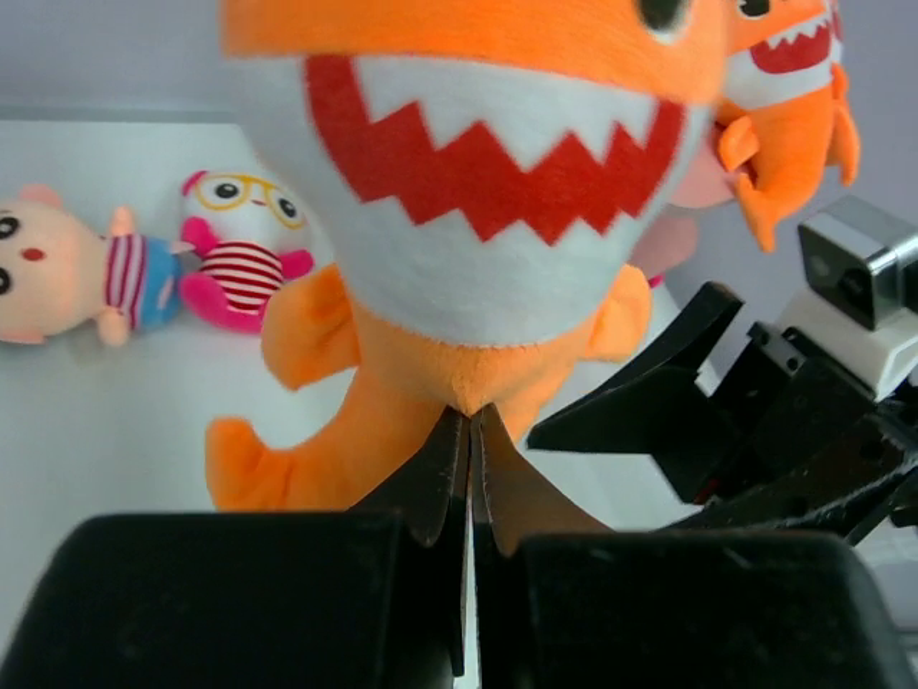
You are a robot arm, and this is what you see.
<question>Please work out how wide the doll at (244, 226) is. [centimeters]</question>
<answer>11.2 cm.</answer>
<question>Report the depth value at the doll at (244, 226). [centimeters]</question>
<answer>55.8 cm.</answer>
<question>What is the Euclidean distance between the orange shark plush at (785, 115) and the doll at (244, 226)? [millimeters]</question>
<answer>494 mm.</answer>
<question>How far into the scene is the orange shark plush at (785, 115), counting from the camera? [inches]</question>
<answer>17.4 in.</answer>
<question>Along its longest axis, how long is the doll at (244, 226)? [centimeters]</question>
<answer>16.3 cm.</answer>
